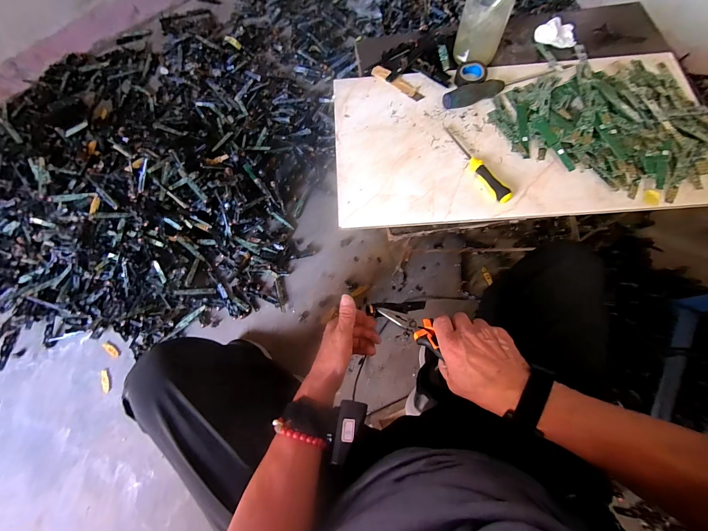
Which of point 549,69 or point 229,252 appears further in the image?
point 229,252

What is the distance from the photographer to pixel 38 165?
0.756 m

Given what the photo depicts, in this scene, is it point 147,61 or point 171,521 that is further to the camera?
point 147,61

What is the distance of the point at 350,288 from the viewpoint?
0.855 meters

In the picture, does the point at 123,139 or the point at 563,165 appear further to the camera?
the point at 123,139

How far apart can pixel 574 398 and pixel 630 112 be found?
1.402 ft

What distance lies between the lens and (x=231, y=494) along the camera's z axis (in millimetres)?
324

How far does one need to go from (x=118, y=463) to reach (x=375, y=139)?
0.960 m

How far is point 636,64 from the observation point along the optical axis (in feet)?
1.655

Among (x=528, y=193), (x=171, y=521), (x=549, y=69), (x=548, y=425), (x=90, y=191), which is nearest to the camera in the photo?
(x=548, y=425)

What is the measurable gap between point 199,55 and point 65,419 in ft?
3.931

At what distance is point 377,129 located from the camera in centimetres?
49.7

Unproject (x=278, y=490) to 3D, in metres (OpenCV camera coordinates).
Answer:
(-0.078, 0.232, 0.313)

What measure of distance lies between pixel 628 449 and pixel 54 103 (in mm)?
1576

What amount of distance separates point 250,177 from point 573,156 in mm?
761

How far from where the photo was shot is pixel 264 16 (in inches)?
44.71

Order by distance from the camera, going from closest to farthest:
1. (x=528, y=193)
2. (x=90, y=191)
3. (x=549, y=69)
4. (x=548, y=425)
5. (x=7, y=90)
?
1. (x=548, y=425)
2. (x=528, y=193)
3. (x=549, y=69)
4. (x=90, y=191)
5. (x=7, y=90)

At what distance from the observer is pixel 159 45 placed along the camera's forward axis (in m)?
1.108

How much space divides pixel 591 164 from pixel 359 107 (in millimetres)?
371

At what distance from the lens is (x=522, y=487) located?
1.019 feet

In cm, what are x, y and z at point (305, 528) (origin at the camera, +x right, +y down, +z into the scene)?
(-4.9, 26.6, 30.8)

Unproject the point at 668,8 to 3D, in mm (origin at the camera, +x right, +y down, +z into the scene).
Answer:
(869, -709, 837)

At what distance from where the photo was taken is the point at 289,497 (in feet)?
1.025
